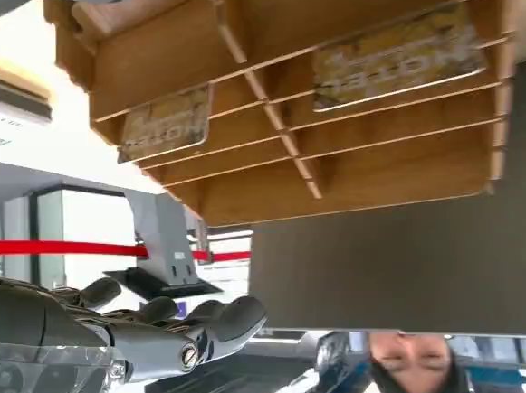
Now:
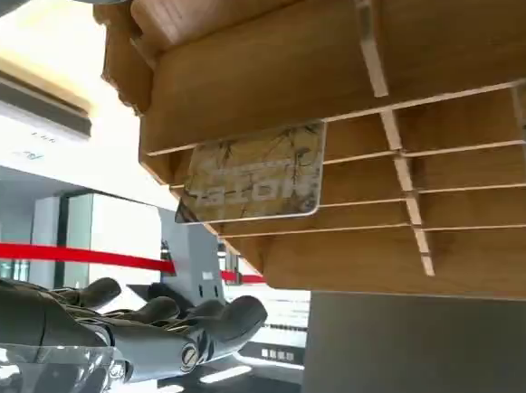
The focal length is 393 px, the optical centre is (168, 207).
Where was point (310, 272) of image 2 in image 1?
[237, 209]
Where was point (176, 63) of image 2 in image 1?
[111, 50]
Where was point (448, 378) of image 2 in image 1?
[352, 284]
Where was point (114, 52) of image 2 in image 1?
[63, 44]
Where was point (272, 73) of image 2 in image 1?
[177, 52]
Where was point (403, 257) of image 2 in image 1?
[300, 186]
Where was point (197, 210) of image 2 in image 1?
[131, 153]
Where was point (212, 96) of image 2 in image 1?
[138, 72]
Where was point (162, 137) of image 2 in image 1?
[105, 106]
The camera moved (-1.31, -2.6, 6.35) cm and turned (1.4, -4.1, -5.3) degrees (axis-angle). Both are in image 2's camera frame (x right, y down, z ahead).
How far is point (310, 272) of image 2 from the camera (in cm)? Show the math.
In image 1: (237, 209)
Lens distortion: small
With the camera's turn undone = (237, 209) rotated by (-1.4, 4.1, 5.3) degrees = (265, 226)
Disparity in y = 226 − 272 = -46 px
Pixels from centre = 226 − 207 = 19 px
Depth = (focal length × move down − pixels from centre × move ahead) ÷ disparity = (393 × (-2.6) − 19 × 6.35) ÷ (-46) = (-1021.8 − 120.65) ÷ (-46) = -1142.45 ÷ (-46) = 24.8 cm
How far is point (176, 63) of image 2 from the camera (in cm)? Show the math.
In image 1: (111, 50)
Lens distortion: small
With the camera's turn undone = (111, 50) rotated by (-1.4, 4.1, 5.3) degrees = (154, 59)
Disparity in x = 154 − 176 = -22 px
Pixels from centre = 154 − 168 = -14 px
Depth = (focal length × move right − pixels from centre × move ahead) ÷ disparity = (393 × (-1.31) − (-14) × 6.35) ÷ (-22) = (-514.83 − (-88.9)) ÷ (-22) = -425.93 ÷ (-22) = 19.4 cm
